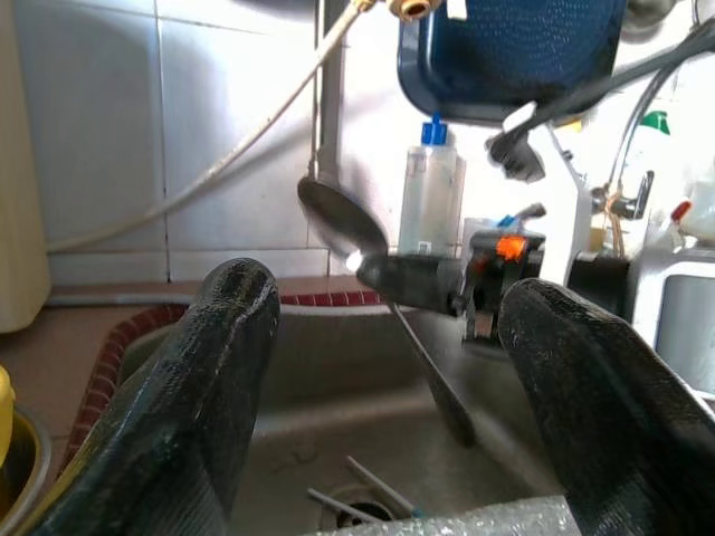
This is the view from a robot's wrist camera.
Compared to the spot at column 630, row 446, how much farther from the lens is the spot at column 678, row 239? No need to be exact. Answer in a sentence.
The difference in camera distance, the spot at column 678, row 239 minus the spot at column 630, row 446, is 66 cm.
Work out how far the spot at column 630, row 446 is from the spot at column 273, row 319. No need to be exact. Answer in a sentence.
The direct distance between the spot at column 630, row 446 and the spot at column 273, row 319 works out to 6 cm.
the depth at the spot at column 229, row 168? No need to be exact. Answer in a sentence.
The distance between the lens and the spot at column 229, row 168 is 50 cm.
Give the range difference of the spot at column 8, row 183 relative to the spot at column 611, row 383. No need to be exact. Answer in a sentence.
The depth of the spot at column 8, row 183 exceeds that of the spot at column 611, row 383 by 24 cm.
How much distance separates the camera from the spot at column 230, row 390? No need to be exact. Answer in a sentence.
In this image, the depth of the spot at column 230, row 390 is roughly 7 cm.
Estimate the real-world distance between the spot at column 678, row 239 and the spot at column 611, row 383. No need to be exact. Answer in a sentence.
Going straight from the spot at column 678, row 239 to the spot at column 611, row 383 covers 81 cm.
please estimate depth for the spot at column 273, row 319
No need to be exact. Answer in a sentence.
The range from the camera to the spot at column 273, row 319 is 9 cm.
dist the spot at column 229, row 168 to the spot at column 8, row 183? No need to be exact. Answer in a sentence.
The distance of the spot at column 229, row 168 from the spot at column 8, row 183 is about 22 cm.
